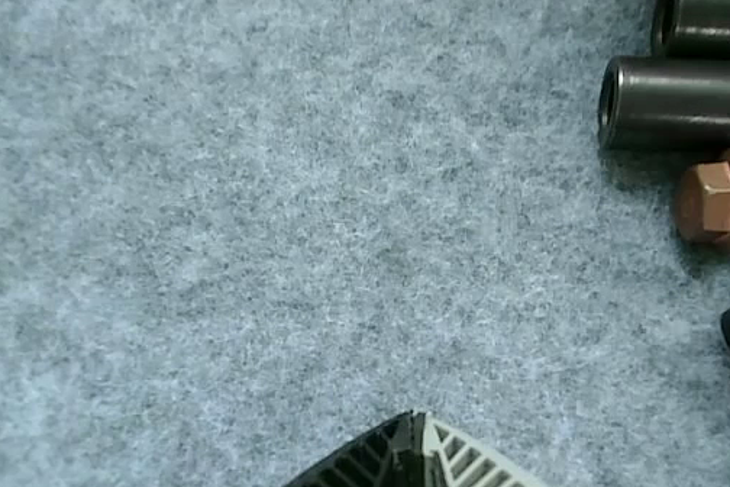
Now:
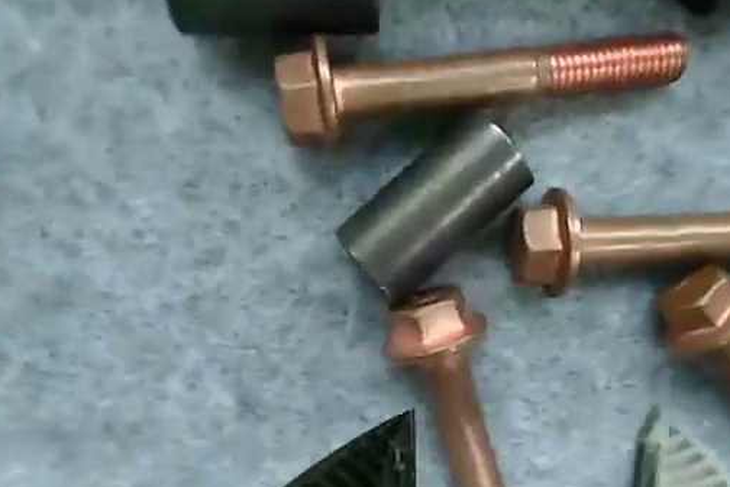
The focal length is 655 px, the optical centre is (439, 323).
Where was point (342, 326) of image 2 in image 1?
[705, 413]
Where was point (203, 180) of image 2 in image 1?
[591, 265]
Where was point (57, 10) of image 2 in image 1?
[491, 122]
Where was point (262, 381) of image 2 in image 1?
[623, 461]
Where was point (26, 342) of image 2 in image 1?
[414, 398]
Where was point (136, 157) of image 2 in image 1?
[537, 242]
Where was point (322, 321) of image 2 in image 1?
[686, 405]
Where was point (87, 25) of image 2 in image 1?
[512, 134]
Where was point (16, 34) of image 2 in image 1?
[456, 137]
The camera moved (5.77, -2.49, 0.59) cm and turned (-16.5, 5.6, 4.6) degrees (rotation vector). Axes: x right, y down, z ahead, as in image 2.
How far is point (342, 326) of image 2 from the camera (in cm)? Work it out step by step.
In image 1: (705, 413)
Lens distortion: small
With the camera's turn undone = (705, 413) rotated by (16.5, -5.6, -4.6) degrees = (633, 205)
Disparity in x = 633 - 342 = 291 px
Pixels from centre = 633 - 439 = 194 px
Depth = (focal length * move right - pixels from centre * move ahead) / disparity = (655 * 5.77 - 194 * 0.59) / 291 = (3779.35 - 114.46) / 291 = 3664.89 / 291 = 12.6 cm
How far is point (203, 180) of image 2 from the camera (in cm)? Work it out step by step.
In image 1: (591, 265)
Lens distortion: small
With the camera's turn undone = (591, 265) rotated by (16.5, -5.6, -4.6) degrees = (520, 57)
Disparity in x = 520 - 203 = 317 px
Pixels from centre = 520 - 439 = 81 px
Depth = (focal length * move right - pixels from centre * move ahead) / disparity = (655 * 5.77 - 81 * 0.59) / 317 = (3779.35 - 47.79) / 317 = 3731.56 / 317 = 11.8 cm
